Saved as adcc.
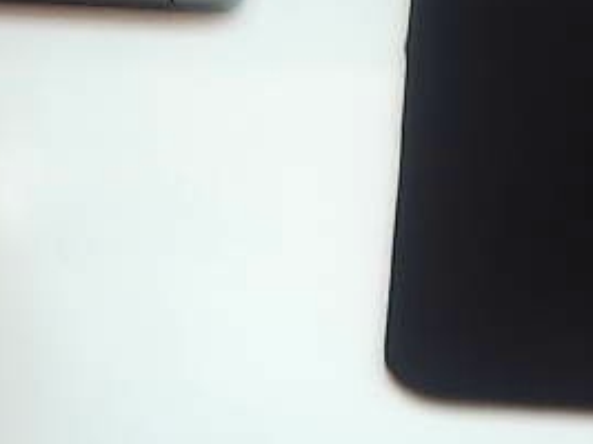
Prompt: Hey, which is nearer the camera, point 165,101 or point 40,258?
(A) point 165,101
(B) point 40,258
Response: (B)

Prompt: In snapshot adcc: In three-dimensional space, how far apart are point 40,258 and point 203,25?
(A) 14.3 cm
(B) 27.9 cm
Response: (A)

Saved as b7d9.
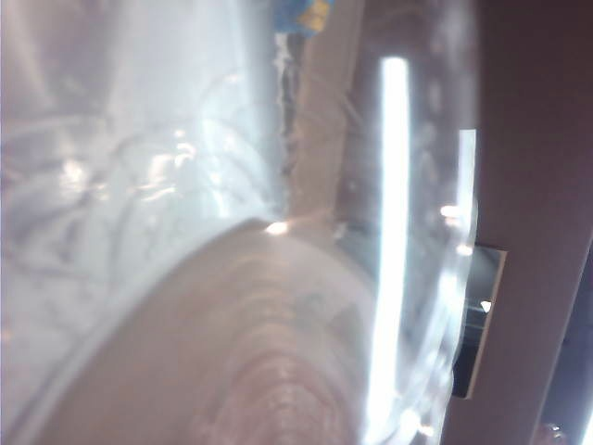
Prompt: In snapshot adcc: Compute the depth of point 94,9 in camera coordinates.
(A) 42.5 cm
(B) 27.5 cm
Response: (A)

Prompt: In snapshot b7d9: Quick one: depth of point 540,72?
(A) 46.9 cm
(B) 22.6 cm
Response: (A)

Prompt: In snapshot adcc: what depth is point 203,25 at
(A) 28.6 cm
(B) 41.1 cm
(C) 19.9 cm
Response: (B)

